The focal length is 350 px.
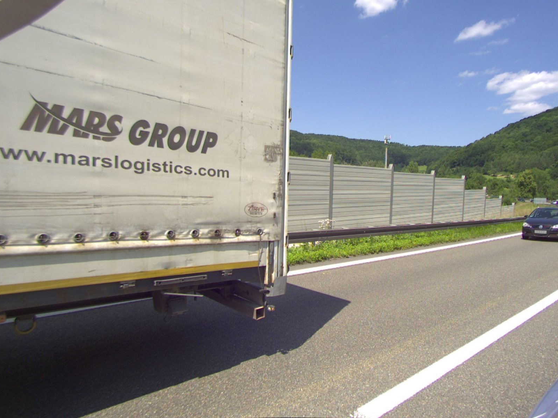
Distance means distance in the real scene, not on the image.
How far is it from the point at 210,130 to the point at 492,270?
751 centimetres

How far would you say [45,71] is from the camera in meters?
2.17

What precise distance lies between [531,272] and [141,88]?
337 inches

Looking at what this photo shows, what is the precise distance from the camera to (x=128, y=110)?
8.13 ft

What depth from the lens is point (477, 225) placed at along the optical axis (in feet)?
54.4

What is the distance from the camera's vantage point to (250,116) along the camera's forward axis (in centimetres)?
310

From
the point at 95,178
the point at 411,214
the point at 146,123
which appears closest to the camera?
the point at 95,178

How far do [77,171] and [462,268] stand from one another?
26.8 feet

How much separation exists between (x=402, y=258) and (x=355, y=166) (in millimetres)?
5236

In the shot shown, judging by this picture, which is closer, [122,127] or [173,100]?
[122,127]

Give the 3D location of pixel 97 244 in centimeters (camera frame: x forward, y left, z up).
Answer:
(234, 120, -23)

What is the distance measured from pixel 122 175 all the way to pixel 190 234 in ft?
2.14

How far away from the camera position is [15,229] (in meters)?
2.08

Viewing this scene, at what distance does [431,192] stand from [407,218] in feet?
8.39

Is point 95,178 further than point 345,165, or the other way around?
point 345,165

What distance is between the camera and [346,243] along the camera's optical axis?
33.8ft

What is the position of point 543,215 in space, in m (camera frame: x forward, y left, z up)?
(16.39, -12.89, -0.31)

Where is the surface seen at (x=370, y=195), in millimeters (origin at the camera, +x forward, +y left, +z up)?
(14288, -3836, 529)

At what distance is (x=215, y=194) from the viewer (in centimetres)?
292

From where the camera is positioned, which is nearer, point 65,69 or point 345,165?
point 65,69

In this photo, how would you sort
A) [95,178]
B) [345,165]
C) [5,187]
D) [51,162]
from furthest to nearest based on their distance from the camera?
[345,165], [95,178], [51,162], [5,187]

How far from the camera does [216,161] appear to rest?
9.56 ft

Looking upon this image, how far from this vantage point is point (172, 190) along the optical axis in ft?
8.72
